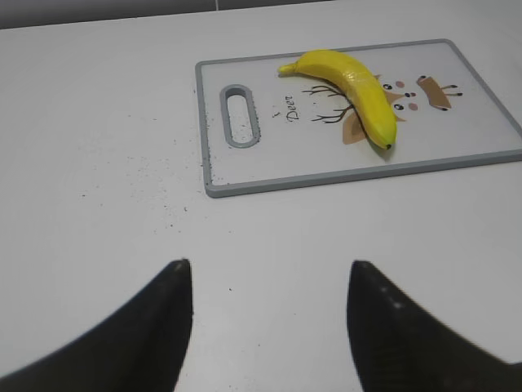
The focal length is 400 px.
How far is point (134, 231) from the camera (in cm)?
38.8
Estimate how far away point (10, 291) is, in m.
0.353
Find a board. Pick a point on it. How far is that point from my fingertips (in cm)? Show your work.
Where the fingertips would meet: pixel (270, 292), depth ~ 12.0 cm
Board: pixel (269, 175), depth ~ 42.1 cm
Forward = object depth - fingertip depth = 42.1 - 12.0 = 30.1 cm
Right of the fingertips ~ 0.5 cm
Down from the fingertips ~ -4.1 cm
Total distance = sqrt(forward**2 + right**2 + down**2) = sqrt(30.1**2 + 0.5**2 + (-4.1)**2) = 30.4 cm
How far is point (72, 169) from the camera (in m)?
0.441
